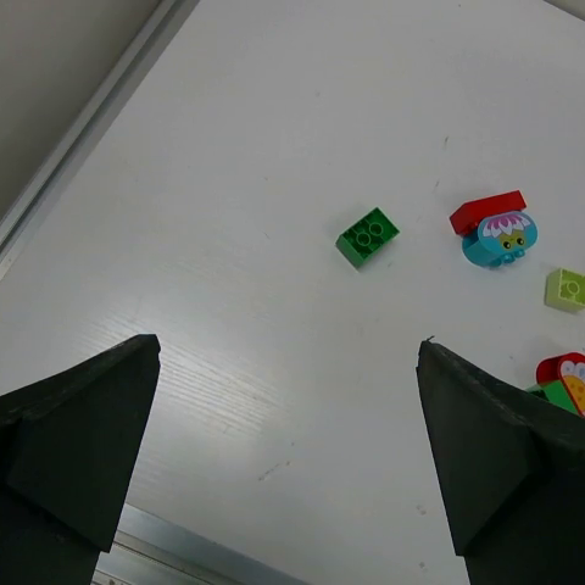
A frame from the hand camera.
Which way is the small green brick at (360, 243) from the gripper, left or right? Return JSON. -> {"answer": "right"}
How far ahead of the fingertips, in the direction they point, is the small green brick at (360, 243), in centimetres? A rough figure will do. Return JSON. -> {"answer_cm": 23}
